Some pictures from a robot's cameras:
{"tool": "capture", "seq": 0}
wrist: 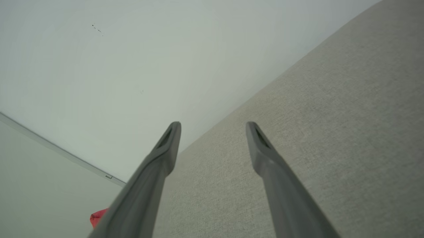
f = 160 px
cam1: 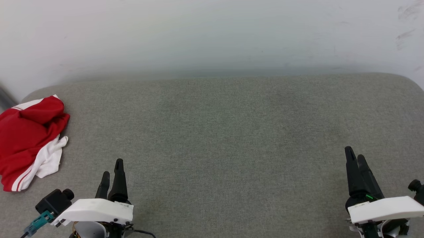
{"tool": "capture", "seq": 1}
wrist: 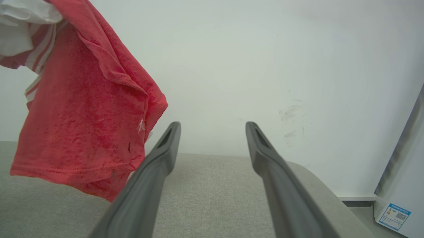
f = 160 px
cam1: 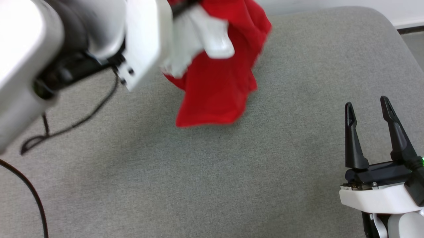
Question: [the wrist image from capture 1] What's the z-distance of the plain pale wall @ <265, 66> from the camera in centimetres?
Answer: 58.4cm

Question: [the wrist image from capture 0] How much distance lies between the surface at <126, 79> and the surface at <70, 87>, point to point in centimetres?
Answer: 27.9cm

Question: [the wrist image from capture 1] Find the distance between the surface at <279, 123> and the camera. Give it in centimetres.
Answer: 64.8cm

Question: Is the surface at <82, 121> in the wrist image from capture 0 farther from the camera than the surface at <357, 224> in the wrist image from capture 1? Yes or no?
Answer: Yes

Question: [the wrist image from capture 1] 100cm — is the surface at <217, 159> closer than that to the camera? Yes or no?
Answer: Yes

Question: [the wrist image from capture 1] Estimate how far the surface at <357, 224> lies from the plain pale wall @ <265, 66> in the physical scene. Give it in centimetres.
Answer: 49.7cm

